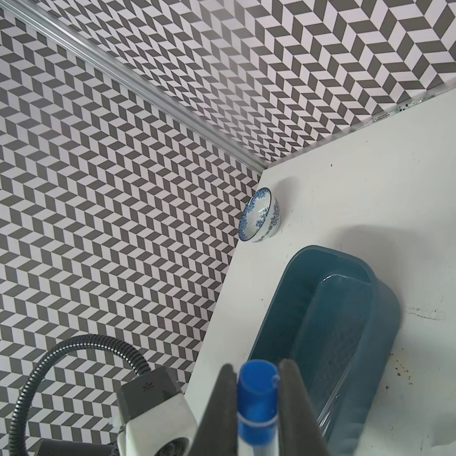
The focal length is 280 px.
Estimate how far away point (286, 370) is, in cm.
8.3
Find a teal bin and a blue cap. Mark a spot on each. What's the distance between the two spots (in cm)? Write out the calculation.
Teal bin: at (329, 326), depth ≈ 37.5 cm
Blue cap: at (257, 387), depth ≈ 7.9 cm
Gap in the image plane ≈ 14.8 cm
Depth gap = 37.5 − 7.9 = 29.6 cm
Straight-line distance = √(gap in the image plane² + depth gap²) = √(14.8² + 29.6²) = 33.1 cm
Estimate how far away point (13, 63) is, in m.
0.57
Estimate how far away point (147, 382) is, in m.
0.16
